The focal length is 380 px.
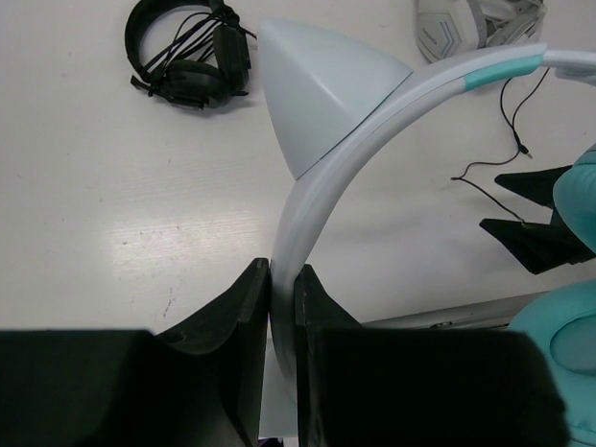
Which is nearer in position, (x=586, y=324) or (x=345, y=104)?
(x=345, y=104)

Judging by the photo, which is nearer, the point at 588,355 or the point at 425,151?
the point at 588,355

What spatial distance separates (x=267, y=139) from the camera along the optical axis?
1.825ft

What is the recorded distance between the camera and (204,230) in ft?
1.754

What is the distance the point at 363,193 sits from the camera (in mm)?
564

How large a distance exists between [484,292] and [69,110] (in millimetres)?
663

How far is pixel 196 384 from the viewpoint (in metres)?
0.050

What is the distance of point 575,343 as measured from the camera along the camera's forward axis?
161mm

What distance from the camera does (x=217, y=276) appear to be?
1.740 ft

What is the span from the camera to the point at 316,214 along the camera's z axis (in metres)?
0.120

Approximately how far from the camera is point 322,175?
11.6 centimetres

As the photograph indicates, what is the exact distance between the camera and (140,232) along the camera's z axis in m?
0.524

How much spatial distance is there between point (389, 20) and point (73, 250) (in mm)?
584

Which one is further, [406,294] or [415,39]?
[415,39]

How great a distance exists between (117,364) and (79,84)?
0.619m

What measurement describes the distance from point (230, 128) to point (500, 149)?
0.422 meters

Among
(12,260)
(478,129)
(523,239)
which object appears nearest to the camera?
(523,239)

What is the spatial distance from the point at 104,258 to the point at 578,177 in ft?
1.748

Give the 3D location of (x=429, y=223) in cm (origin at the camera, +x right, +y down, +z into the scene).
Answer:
(19.9, 0.1, 57.0)

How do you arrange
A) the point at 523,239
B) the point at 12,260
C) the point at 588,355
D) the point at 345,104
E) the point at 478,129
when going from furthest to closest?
the point at 478,129
the point at 12,260
the point at 523,239
the point at 588,355
the point at 345,104

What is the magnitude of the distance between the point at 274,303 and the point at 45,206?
1.684 feet

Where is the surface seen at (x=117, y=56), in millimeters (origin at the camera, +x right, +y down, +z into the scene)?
(-262, -243, 544)

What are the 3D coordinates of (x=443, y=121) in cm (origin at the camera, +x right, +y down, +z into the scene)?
(22.8, -16.0, 58.9)
